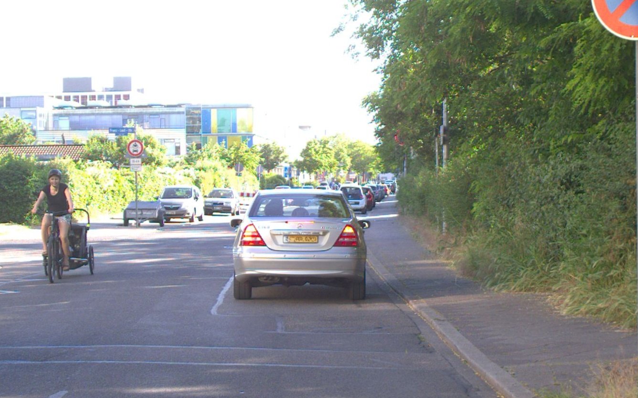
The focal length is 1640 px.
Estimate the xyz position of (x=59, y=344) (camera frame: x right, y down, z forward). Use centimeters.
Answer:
(-244, 136, 1530)

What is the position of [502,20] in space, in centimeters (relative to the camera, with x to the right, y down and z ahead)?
(208, -201, 1863)

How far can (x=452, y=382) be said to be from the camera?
1263cm

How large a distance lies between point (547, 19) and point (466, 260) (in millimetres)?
11911

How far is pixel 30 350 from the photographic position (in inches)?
581

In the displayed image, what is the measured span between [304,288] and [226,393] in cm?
898

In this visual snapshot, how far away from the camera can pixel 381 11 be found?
99.7ft

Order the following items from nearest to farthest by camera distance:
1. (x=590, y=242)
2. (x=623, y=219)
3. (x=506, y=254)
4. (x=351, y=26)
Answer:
(x=623, y=219)
(x=590, y=242)
(x=506, y=254)
(x=351, y=26)

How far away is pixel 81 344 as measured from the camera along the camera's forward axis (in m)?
15.3

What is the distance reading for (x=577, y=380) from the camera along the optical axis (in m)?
12.3

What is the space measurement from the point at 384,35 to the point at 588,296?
986cm

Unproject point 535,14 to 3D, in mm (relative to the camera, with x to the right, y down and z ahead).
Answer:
(2445, -2076, 18612)

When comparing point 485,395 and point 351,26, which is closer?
point 485,395

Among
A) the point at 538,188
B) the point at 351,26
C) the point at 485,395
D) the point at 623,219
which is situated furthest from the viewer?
the point at 351,26

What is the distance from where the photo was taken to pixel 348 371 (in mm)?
13373

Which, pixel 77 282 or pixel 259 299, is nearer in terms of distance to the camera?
pixel 259 299

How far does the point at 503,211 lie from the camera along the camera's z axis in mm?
25675

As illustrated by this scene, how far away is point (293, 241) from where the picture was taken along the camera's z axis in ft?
64.0

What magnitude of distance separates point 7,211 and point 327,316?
39917 mm

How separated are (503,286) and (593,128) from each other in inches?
100

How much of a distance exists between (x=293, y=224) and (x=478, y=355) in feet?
18.7

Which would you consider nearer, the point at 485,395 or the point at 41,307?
the point at 485,395

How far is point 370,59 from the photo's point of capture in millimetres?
30331
